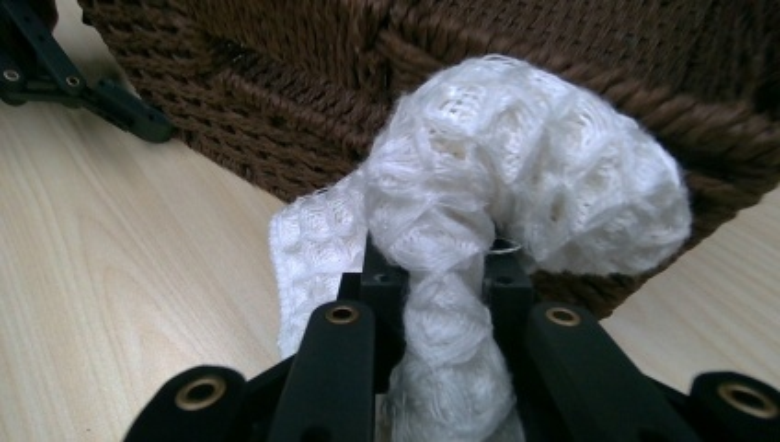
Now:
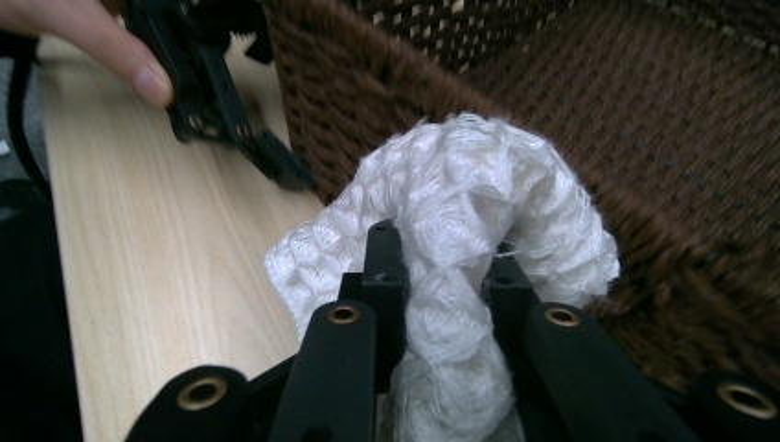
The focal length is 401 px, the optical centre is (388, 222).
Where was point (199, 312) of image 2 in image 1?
[71, 267]
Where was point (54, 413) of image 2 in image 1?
out of view
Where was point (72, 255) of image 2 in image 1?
out of view
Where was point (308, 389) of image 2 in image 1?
on the gripper
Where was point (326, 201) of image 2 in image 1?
[189, 142]
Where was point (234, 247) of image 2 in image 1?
[103, 203]
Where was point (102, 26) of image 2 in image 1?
out of view
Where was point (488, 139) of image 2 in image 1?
moved
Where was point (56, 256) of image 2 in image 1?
out of view
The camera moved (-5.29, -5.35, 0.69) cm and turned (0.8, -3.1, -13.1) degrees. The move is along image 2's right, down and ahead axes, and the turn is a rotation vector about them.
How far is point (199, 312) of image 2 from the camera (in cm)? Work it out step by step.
In image 1: (71, 267)
Lens distortion: small
Corrected for the turn = (71, 267) rotated by (-0.8, 3.1, 13.1) degrees = (102, 203)
Disparity in y = 203 − 312 = -109 px
Pixels from centre = 203 − 222 = -19 px
Depth = (focal length × move down − pixels from centre × move ahead) ÷ disparity = (401 × (-5.35) − (-19) × 0.69) ÷ (-109) = (-2145.35 − (-13.11)) ÷ (-109) = -2132.24 ÷ (-109) = 19.6 cm
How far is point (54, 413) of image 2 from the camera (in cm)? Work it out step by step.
In image 1: out of view, so can't triangulate
Depth ≈ 21.6 cm
